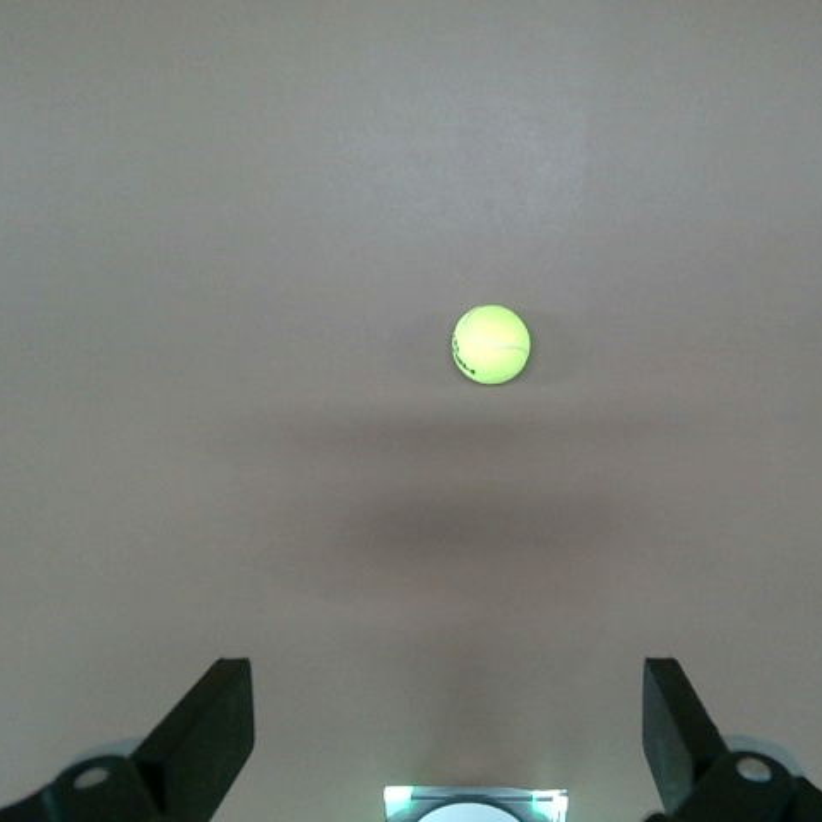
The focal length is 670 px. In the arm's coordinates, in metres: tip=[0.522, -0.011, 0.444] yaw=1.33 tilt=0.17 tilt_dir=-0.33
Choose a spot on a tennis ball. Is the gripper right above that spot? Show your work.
Tennis ball: at (492, 343)
Where the gripper would land: (485, 371)
Offset right in the image: about 0.006 m
Offset up in the image: about 0.025 m
Image right, in the arm's axes = (cos(yaw), sin(yaw)) = (cos(1.33), sin(1.33)) = (0.238, 0.971)
Image up, in the arm's axes = (-sin(yaw), cos(yaw)) = (-0.971, 0.238)
Move = offset right * image right + offset up * image up = 0.006 * (0.238, 0.971) + 0.025 * (-0.971, 0.238) = (-0.023, 0.012) m
Target = tip + move = (0.522, -0.011) + (-0.023, 0.012) = (0.499, 0.001) m
Distance to move = sqrt((-0.023)^2 + 0.012^2) = 0.026 m
Lined up (within 0.02 m)? 0.026 >= 0.02, so no
